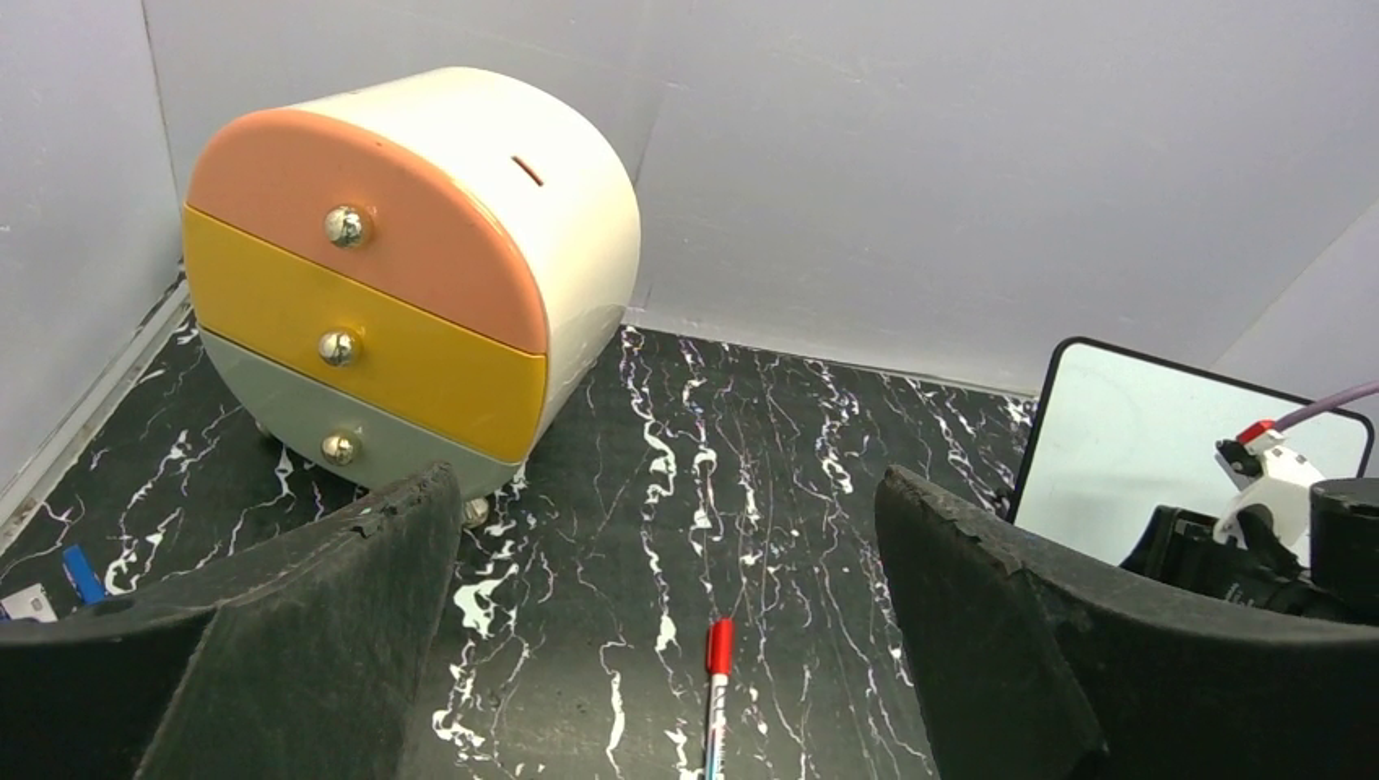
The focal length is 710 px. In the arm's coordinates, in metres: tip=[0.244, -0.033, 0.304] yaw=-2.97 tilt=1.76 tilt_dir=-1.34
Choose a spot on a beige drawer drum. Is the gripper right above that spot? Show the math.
Beige drawer drum: pixel (407, 260)
Going straight down, the gripper lands: below the picture
Error right in the picture ≈ -0.111 m
Error up in the picture ≈ 0.217 m
Picture right, in the arm's axes = (cos(yaw), sin(yaw)) = (cos(-2.97), sin(-2.97)) = (-0.985, -0.171)
Picture up, in the arm's axes = (-sin(yaw), cos(yaw)) = (0.171, -0.985)
Move = error right × picture right + error up × picture up = -0.111 × (-0.985, -0.171) + 0.217 × (0.171, -0.985) = (0.146, -0.195) m
New position = tip + move = (0.244, -0.033) + (0.146, -0.195) = (0.390, -0.228) m
Length of the move = √(0.146² + (-0.195)²) = 0.244 m
Lined up (within 0.02 m)? 0.244 ≥ 0.02, so no
